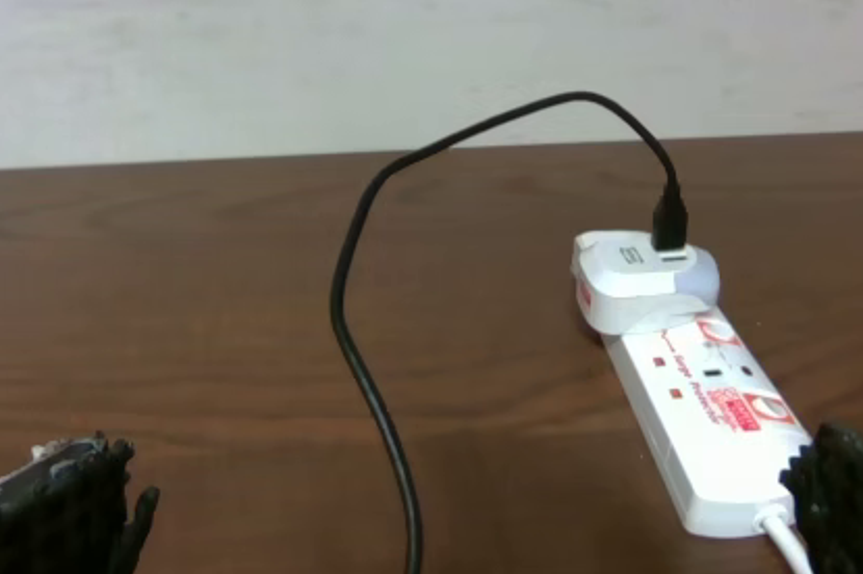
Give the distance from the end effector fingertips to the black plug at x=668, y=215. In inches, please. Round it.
11 inches
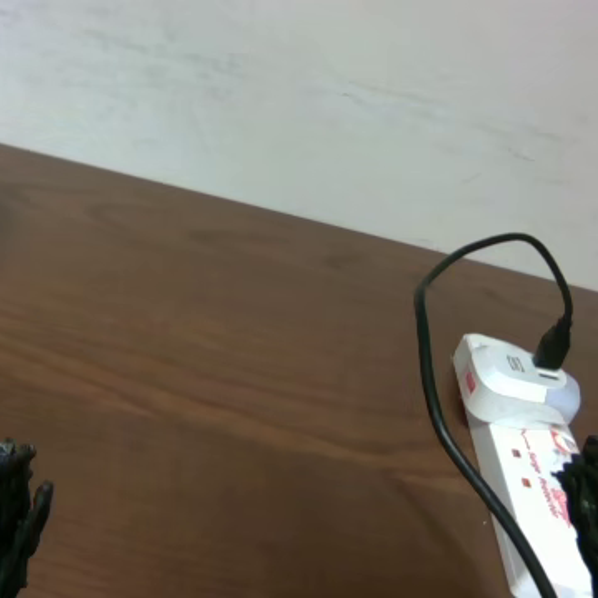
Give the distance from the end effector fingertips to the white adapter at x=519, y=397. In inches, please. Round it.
11 inches
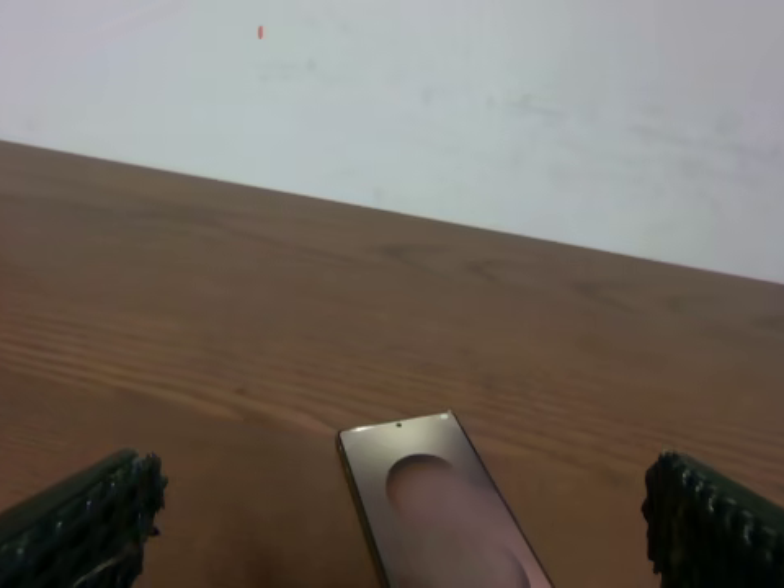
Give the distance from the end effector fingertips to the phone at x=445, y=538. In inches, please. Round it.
8 inches
